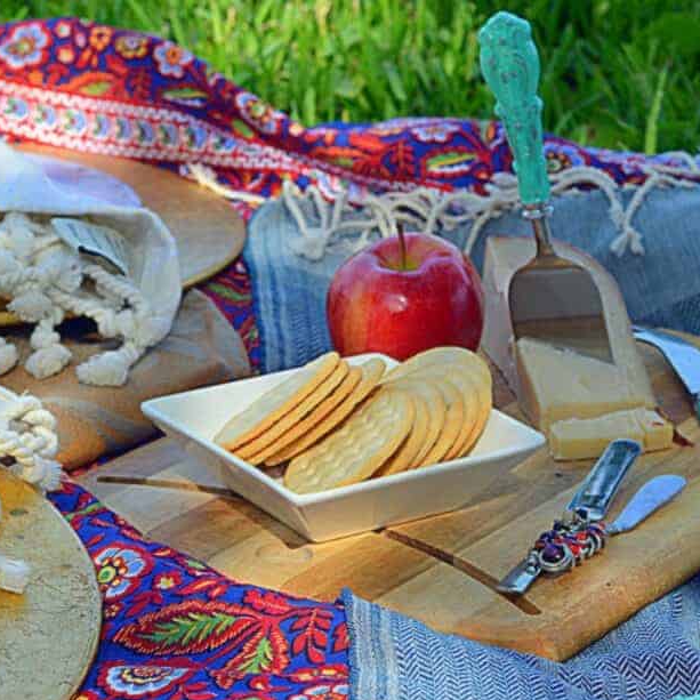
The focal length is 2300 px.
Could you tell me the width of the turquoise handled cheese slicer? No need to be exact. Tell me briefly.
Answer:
About 0.05m across.
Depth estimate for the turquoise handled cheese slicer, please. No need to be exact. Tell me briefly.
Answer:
I'd estimate 1.18m.
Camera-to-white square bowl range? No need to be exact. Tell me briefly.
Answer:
Estimated at 1.01m.
